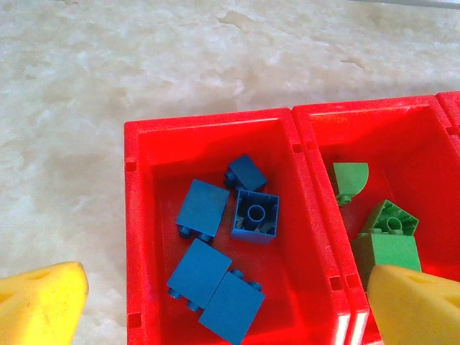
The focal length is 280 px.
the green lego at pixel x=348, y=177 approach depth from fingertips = 144 millimeters.
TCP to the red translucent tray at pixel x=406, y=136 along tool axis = 163 millimeters.
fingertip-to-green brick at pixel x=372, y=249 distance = 141 millimeters.
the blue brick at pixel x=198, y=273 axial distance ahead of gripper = 80 millimeters.
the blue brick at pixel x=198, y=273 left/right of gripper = Left.
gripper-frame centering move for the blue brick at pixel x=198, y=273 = Left: 20 millimeters, down: 79 millimeters.
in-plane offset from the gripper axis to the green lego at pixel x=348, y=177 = Right: 102 millimeters, down: 35 millimeters.
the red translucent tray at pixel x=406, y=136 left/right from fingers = Right: 154 millimeters.
